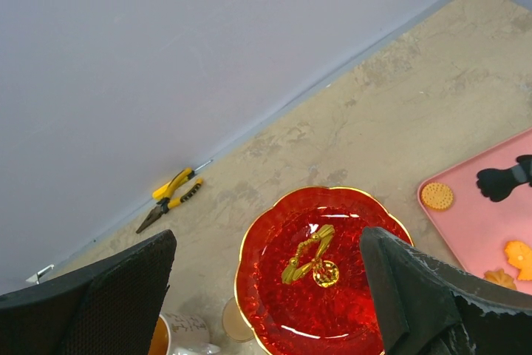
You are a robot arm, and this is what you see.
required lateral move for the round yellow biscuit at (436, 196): right
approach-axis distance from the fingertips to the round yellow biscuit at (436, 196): 24.3 cm
